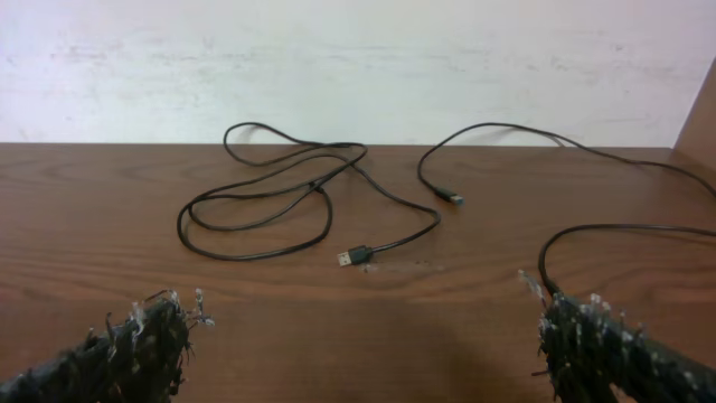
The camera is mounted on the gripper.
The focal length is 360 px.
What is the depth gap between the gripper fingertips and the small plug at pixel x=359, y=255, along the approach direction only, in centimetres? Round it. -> 23 centimetres
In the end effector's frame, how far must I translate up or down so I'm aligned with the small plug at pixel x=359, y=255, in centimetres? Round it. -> 13 centimetres down
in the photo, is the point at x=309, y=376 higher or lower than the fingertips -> lower
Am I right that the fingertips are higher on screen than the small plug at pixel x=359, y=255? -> no
